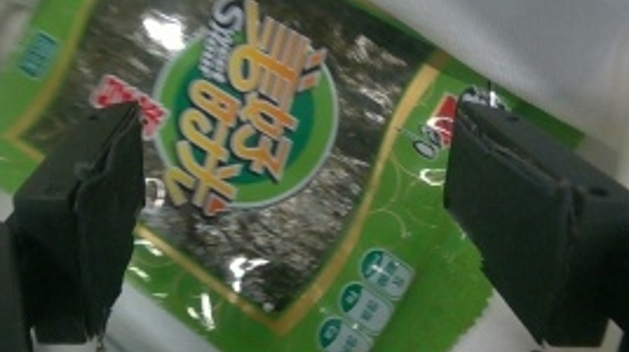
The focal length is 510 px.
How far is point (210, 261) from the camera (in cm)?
13.3
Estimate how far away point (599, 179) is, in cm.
6.9
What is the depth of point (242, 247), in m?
0.133
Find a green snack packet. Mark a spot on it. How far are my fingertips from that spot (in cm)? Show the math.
Where the fingertips would meet: pixel (293, 137), depth: about 11.2 cm
Green snack packet: pixel (306, 256), depth: about 13.0 cm
Ahead = object depth - fingertip depth = 13.0 - 11.2 = 1.8 cm
Right of the fingertips: about 0.5 cm
Down from the fingertips: about 3.2 cm
Total distance = sqrt(ahead^2 + right^2 + down^2) = sqrt(1.8^2 + 0.5^2 + 3.2^2) = 3.7 cm
